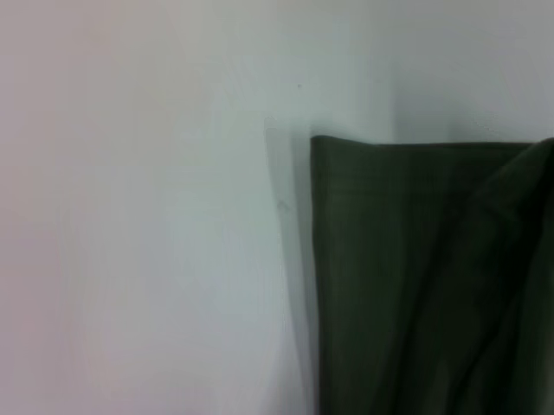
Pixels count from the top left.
Give me the range from the camera to the spot at pixel column 67, row 314. [mm] 160
Which has the larger distance to the camera, the spot at pixel column 531, row 115 or the spot at pixel column 187, row 252? spot at pixel column 531, row 115
What's the distance to the spot at pixel column 346, row 115 from the camera position in mm? 208
How do the spot at pixel column 203, row 362 and the spot at pixel column 467, row 260 compare, which is closer to the camera? spot at pixel column 203, row 362
How far is the spot at pixel column 346, row 115 located from the spot at pixel column 67, row 314 in mm? 124
is the camera less than 400mm away from the spot at pixel column 287, row 300 yes
